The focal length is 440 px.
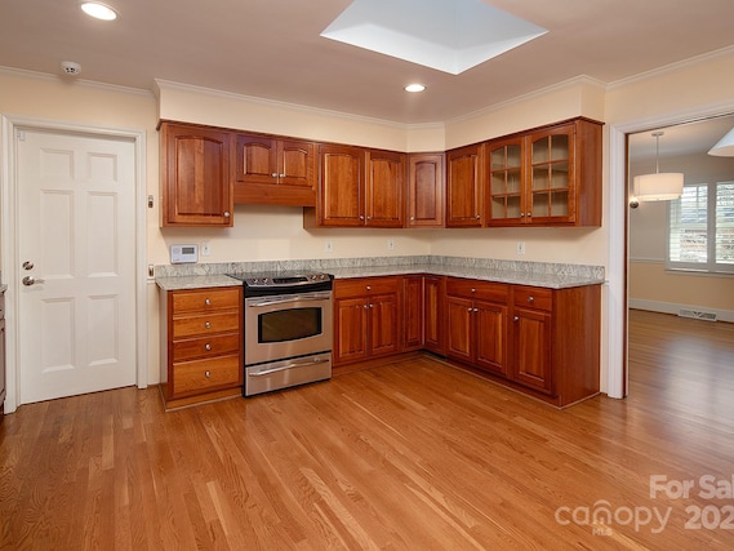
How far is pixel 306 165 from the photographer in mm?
4008

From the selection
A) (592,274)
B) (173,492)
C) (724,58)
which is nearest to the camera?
(173,492)

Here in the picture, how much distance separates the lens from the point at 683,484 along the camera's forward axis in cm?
224

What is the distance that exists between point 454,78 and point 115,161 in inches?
109

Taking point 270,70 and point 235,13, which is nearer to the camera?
point 235,13

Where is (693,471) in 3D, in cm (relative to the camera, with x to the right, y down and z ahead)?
(177, 107, 236)

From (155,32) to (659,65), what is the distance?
3.33m

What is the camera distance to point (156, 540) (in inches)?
73.2

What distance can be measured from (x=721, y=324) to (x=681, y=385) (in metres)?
3.24

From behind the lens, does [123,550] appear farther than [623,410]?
No

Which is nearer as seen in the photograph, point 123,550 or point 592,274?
point 123,550

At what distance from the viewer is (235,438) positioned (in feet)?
9.16

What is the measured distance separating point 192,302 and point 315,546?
199 centimetres

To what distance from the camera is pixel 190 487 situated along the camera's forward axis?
2249 mm

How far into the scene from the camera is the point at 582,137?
10.9ft

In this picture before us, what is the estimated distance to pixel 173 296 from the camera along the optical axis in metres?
3.14

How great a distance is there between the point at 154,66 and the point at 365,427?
2.89m

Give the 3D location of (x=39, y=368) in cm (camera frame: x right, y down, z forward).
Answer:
(-252, 71, 339)

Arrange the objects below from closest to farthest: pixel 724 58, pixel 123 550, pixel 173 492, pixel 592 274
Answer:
pixel 123 550, pixel 173 492, pixel 724 58, pixel 592 274

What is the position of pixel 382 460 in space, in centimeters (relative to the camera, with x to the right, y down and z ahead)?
(9, 106, 252)

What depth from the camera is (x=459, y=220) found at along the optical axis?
4.40 meters

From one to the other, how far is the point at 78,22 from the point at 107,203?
144 cm

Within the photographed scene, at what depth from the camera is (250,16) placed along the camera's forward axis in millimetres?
2385
